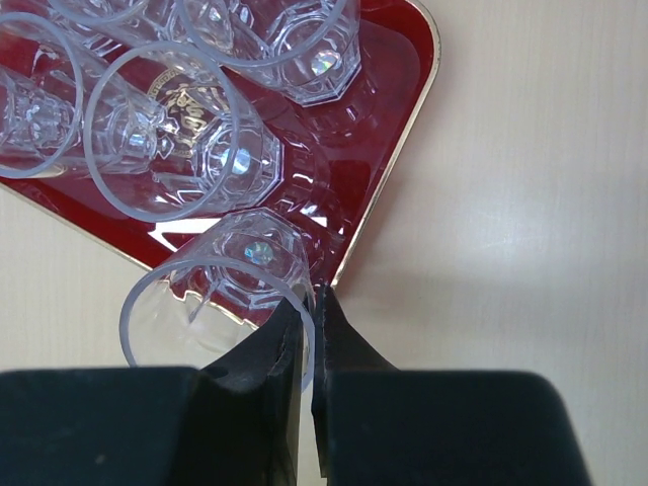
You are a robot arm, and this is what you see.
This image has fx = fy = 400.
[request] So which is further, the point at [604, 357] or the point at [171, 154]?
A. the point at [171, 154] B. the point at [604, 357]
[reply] A
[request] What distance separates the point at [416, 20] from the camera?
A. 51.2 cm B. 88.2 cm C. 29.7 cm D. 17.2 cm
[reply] D
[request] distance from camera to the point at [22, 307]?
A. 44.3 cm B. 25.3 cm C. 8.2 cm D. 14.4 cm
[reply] B
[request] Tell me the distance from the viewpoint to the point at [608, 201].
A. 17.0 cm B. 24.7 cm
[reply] A
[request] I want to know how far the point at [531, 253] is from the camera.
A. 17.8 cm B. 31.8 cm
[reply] A
